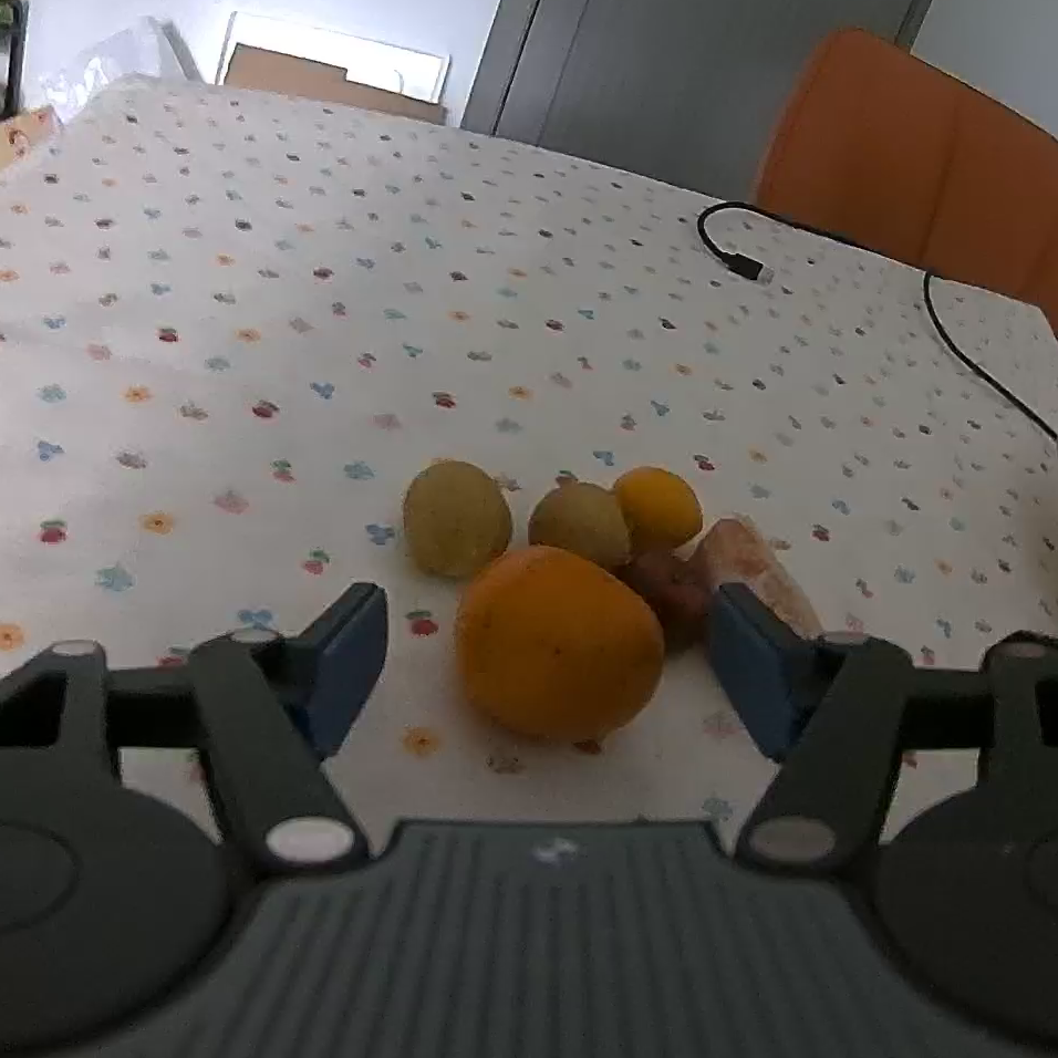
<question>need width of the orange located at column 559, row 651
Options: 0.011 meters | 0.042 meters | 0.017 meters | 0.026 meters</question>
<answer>0.042 meters</answer>
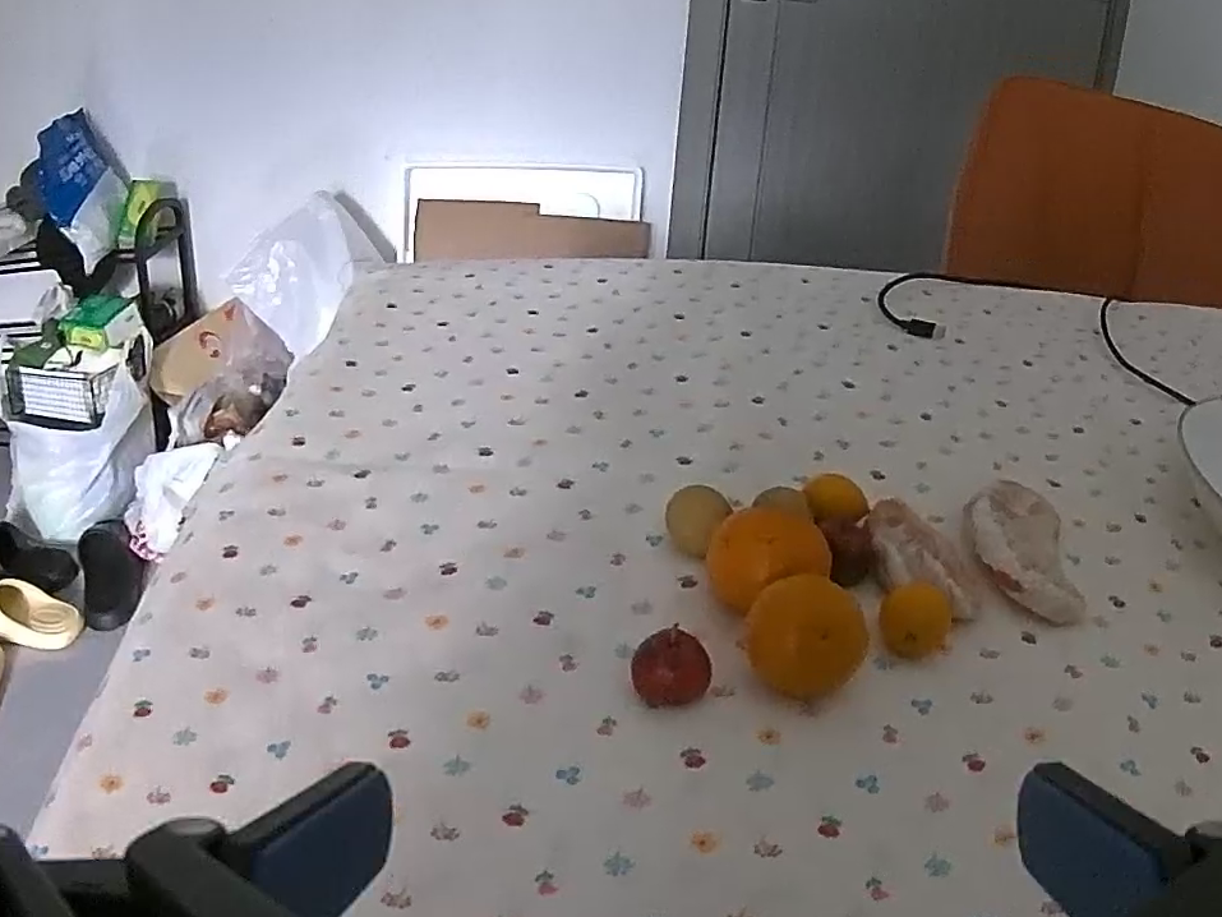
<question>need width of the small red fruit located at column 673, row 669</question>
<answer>0.025 meters.</answer>
